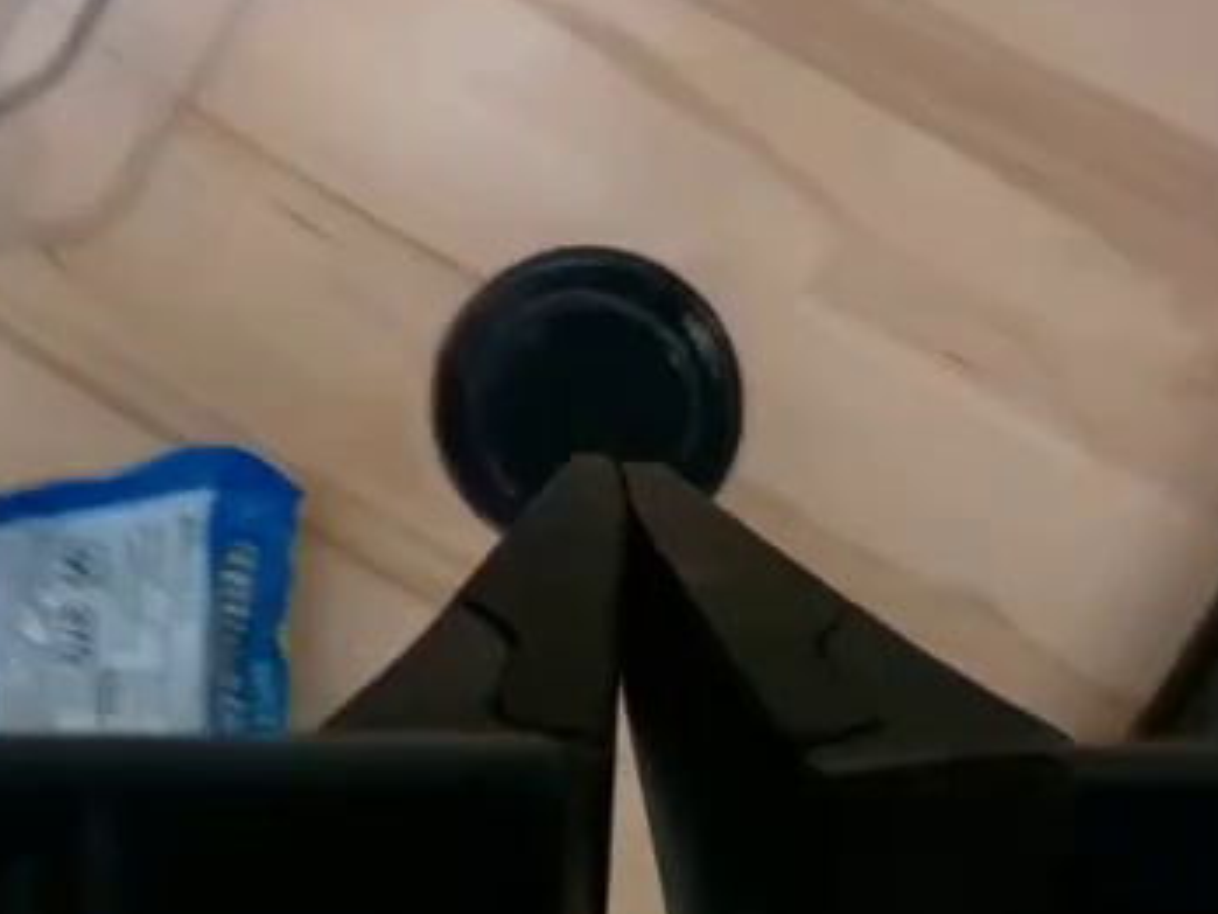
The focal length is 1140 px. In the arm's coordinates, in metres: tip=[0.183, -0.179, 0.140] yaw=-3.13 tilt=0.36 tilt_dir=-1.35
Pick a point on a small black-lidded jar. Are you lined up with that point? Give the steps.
Small black-lidded jar: pixel (586, 372)
Where the gripper would land: (612, 389)
Error right in the image ≈ -0.004 m
Error up in the image ≈ 0.010 m
Image right, in the arm's axes = (cos(yaw), sin(yaw)) = (cos(-3.13), sin(-3.13)) = (-1.000, -0.012)
Image up, in the arm's axes = (-sin(yaw), cos(yaw)) = (0.012, -1.000)
Move = error right × image right + error up × image up = -0.004 × (-1.000, -0.012) + 0.010 × (0.012, -1.000) = (0.004, -0.010) m
Goal = tip + move = (0.183, -0.179) + (0.004, -0.010) = (0.187, -0.189) m
Length of the move = √(0.004² + (-0.010)²) = 0.011 m
Lined up (within 0.02 m)? 0.011 < 0.02, so yes
